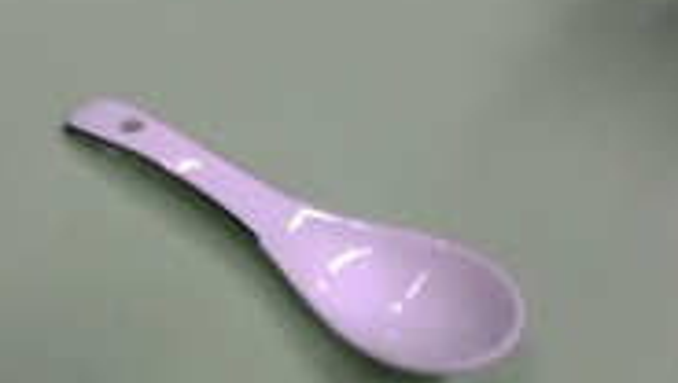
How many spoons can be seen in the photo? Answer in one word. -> One
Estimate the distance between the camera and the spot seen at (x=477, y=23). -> 31.5 centimetres
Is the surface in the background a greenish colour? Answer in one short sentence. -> Yes, the surface is a greyish green.
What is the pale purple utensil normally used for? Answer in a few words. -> Eating or serving soup
